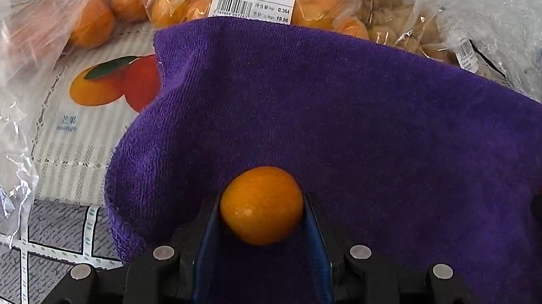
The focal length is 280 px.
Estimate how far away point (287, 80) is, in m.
0.154
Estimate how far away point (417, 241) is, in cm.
12.1
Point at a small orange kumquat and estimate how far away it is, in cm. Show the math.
Pixel: (261, 205)
Edges: (229, 228), (297, 183)
Apparent size = √((297 − 229)² + (228 − 183)²) = 82 px
Physical size ≈ 3.2 cm
Distance = focal length × physical size / apparent size = 280 × 3.2 / 82 = 10.9 cm
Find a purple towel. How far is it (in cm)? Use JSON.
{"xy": [357, 122], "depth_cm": 15.7}
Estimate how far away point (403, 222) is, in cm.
12.7
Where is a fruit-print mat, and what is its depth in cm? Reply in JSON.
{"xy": [92, 104], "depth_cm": 15.9}
